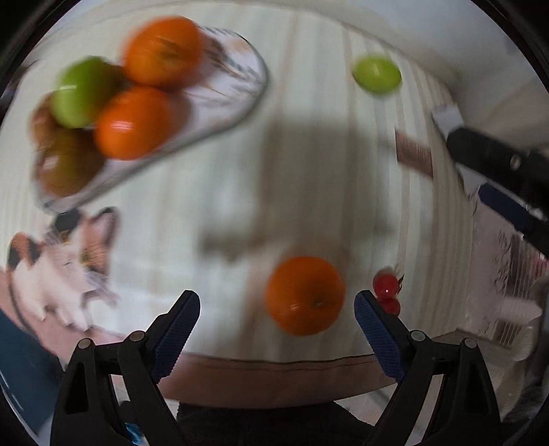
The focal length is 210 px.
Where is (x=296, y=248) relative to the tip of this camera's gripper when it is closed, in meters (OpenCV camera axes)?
(0.018, -0.021, 0.051)

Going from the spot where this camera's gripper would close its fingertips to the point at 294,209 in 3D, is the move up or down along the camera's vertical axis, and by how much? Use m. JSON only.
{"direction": "up", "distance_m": 0.055}

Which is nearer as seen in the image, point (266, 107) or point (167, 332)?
point (167, 332)

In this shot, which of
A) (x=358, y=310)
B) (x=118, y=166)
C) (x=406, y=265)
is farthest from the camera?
(x=406, y=265)

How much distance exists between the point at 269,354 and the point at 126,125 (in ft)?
0.73

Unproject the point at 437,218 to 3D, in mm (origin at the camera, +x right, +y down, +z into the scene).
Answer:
(214, -20, 219)

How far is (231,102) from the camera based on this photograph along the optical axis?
15.5cm

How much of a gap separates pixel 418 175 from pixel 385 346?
0.23 meters

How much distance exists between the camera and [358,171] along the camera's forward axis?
0.636 feet

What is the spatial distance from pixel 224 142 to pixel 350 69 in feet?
0.63

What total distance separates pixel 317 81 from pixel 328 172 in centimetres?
11.3

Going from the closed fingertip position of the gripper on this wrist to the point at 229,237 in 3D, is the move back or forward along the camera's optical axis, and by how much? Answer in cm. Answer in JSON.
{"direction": "forward", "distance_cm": 4.0}

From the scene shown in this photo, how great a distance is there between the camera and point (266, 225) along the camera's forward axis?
0.18 m

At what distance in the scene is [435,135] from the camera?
0.23 meters

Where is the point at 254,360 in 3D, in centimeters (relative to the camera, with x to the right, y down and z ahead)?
(-2.1, 12.1, 17.3)

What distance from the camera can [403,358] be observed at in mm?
56

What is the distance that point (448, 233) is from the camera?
0.738 ft

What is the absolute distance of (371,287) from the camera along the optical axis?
196mm

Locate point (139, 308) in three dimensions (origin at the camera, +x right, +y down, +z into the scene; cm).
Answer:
(-12.5, 6.9, 15.4)

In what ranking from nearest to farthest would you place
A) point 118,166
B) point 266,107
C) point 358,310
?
1. point 358,310
2. point 118,166
3. point 266,107

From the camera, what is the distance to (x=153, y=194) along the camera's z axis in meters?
0.16

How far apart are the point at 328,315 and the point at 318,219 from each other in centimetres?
8.5

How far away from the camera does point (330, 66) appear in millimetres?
192

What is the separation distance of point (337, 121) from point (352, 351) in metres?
0.25

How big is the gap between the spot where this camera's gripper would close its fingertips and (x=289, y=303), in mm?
17

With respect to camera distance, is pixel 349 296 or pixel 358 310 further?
pixel 349 296
